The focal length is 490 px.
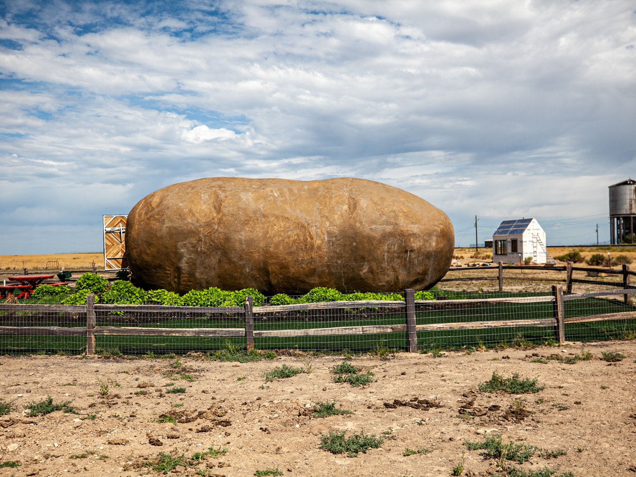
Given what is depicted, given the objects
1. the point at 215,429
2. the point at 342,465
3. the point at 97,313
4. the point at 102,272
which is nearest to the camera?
the point at 342,465

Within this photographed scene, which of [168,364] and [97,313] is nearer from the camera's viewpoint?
[168,364]

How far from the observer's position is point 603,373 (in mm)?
7317

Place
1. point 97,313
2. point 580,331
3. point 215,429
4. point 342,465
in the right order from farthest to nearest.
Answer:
point 97,313 → point 580,331 → point 215,429 → point 342,465

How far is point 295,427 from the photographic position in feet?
18.1

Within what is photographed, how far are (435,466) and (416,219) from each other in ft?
35.5

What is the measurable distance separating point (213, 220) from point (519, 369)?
957 centimetres

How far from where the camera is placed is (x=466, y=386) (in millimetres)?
6828

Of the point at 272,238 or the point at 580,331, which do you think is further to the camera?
the point at 272,238

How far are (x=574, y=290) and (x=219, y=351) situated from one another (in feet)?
49.4

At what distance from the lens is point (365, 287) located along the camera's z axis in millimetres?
14602

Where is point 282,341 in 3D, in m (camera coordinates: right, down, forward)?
(-0.72, 2.09, 9.95)

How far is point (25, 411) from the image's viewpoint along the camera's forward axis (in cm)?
584

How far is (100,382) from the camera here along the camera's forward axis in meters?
7.22

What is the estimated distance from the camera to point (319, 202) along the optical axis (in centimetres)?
1481

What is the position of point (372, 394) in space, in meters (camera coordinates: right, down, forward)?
(0.74, 2.10, 6.60)

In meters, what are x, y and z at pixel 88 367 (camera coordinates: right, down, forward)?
(-3.88, 2.18, 8.31)

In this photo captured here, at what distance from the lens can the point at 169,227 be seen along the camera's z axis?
47.5 feet

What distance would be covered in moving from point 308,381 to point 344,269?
23.8 feet

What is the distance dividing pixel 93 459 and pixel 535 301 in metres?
8.08

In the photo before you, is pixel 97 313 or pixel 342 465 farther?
pixel 97 313

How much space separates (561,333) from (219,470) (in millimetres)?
7510

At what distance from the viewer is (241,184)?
15430mm
